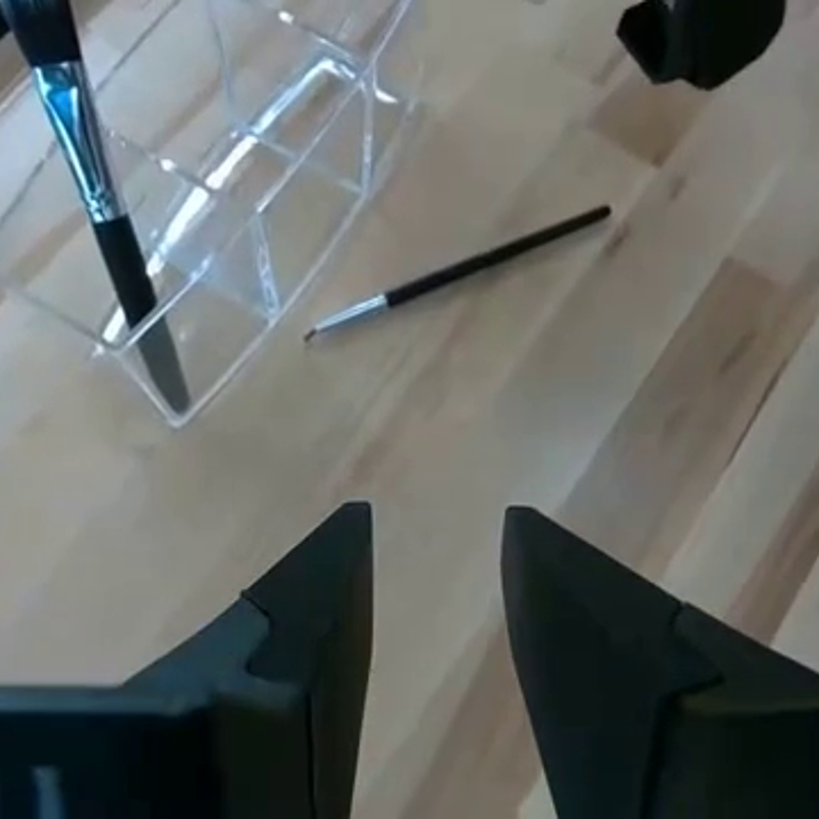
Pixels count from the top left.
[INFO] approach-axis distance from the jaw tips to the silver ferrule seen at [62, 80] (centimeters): 13.2
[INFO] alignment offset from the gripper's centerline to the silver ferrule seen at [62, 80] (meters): 0.102 to the left, 0.074 up
